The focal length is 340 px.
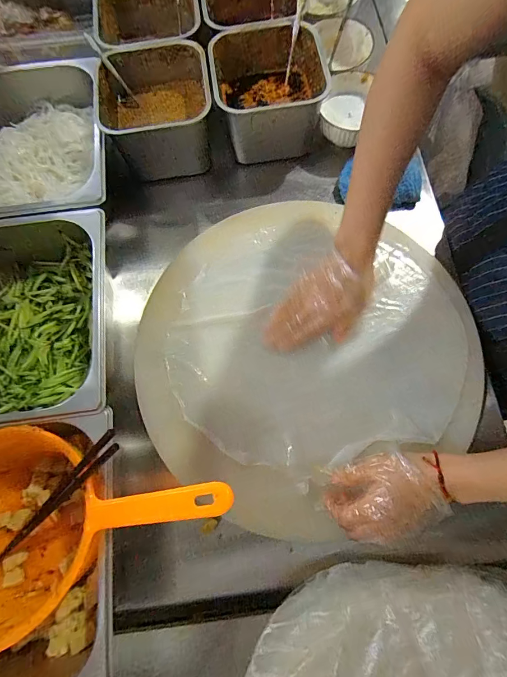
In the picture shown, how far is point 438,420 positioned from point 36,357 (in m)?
0.526

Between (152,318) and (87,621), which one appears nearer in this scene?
(87,621)

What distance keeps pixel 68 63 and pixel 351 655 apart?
828 mm

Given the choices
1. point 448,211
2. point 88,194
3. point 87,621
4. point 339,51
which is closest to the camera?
point 87,621

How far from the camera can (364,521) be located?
1.205ft

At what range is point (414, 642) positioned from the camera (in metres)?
0.320

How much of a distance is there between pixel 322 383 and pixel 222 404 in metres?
0.136

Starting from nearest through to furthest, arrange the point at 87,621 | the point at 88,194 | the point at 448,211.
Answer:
the point at 87,621 → the point at 88,194 → the point at 448,211

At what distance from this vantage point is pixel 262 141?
0.520 m

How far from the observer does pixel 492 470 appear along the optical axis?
0.322 m

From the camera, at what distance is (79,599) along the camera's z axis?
1.227 ft

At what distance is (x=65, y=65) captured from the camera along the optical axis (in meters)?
0.515

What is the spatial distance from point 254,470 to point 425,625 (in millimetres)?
221

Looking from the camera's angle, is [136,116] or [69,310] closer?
[69,310]

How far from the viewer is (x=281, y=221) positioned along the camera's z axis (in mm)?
519

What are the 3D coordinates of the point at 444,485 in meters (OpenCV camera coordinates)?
(0.192, 0.147, 0.341)

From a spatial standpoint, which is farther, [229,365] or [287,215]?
[287,215]

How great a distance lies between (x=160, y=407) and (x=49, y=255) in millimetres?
274

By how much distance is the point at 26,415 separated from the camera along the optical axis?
36.3 cm

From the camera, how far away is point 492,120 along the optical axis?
76.1 cm

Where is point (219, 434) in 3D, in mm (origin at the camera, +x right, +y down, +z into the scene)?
(-44, 125, 442)

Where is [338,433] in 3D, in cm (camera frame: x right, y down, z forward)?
(10.8, 12.1, 43.3)

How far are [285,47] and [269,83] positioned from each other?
0.052 metres
